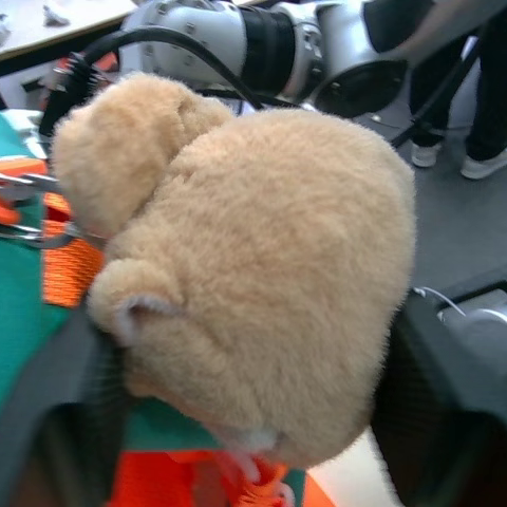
pixel of the plush toy: x=265, y=265
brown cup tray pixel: not in the image
